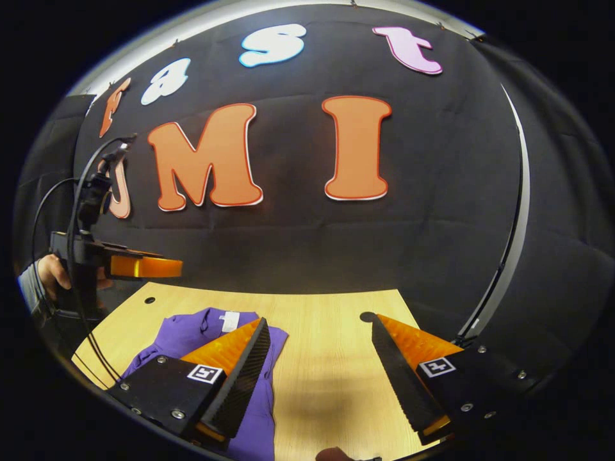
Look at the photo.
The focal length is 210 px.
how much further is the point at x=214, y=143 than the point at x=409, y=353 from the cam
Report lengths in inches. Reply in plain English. 13.8 inches farther.
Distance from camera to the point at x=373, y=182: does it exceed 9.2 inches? Yes.
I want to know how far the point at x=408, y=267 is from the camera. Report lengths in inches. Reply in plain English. It's 23.9 inches away.
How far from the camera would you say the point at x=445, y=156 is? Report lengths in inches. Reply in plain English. The camera is 17.0 inches from the point at x=445, y=156.
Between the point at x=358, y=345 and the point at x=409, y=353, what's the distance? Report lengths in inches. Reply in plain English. About 17.0 inches apart.
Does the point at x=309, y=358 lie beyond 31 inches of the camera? No.
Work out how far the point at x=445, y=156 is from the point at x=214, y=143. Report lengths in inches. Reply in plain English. 23.8 inches or so.
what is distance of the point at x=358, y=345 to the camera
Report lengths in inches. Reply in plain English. Looks like 16.8 inches.
